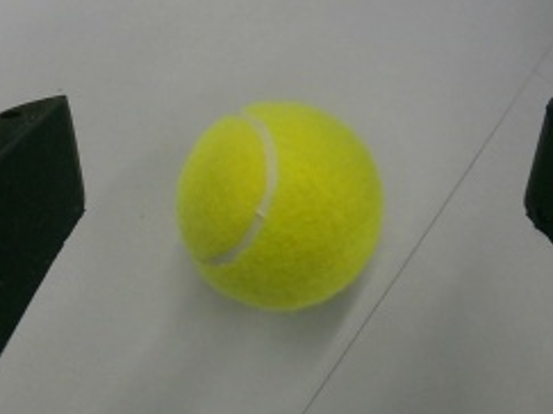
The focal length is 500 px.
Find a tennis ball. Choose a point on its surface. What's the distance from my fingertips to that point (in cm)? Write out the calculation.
Where the fingertips would meet: at (294, 140), depth ≈ 10.8 cm
Tennis ball: at (278, 194), depth ≈ 13.1 cm
Forward = object depth - fingertip depth = 13.1 - 10.8 = 2.3 cm
Right of the fingertips ≈ -0.3 cm
Down from the fingertips ≈ 1.3 cm
Straight-line distance = √(forward² + right² + down²) = √(2.3² + (-0.3)² + 1.3²) = 2.7 cm
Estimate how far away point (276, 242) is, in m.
0.131
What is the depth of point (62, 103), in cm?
8.7
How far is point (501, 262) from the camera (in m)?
0.196
